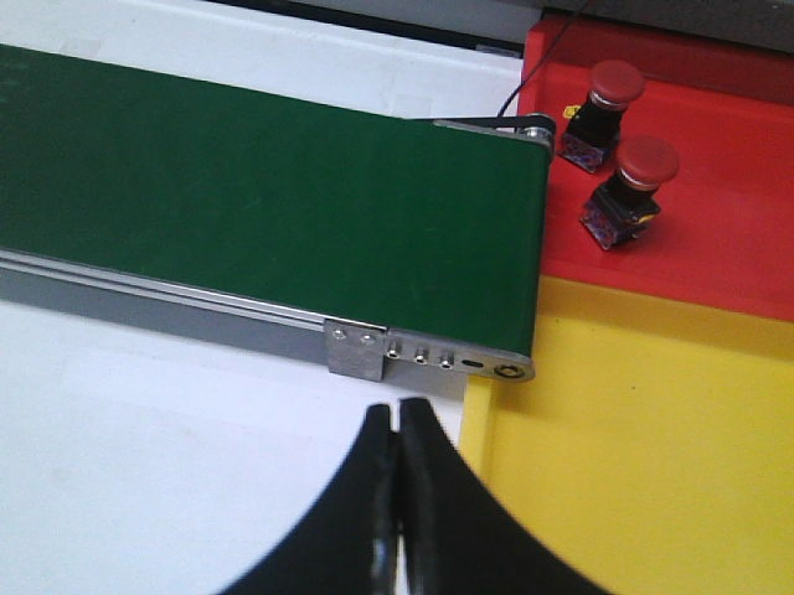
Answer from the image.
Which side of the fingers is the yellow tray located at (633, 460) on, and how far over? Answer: My estimate is 13.5 cm to the right.
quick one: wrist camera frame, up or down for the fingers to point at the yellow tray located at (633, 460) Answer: The answer is down.
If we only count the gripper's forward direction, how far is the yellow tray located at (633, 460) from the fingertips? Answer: That'd be 20.2 cm.
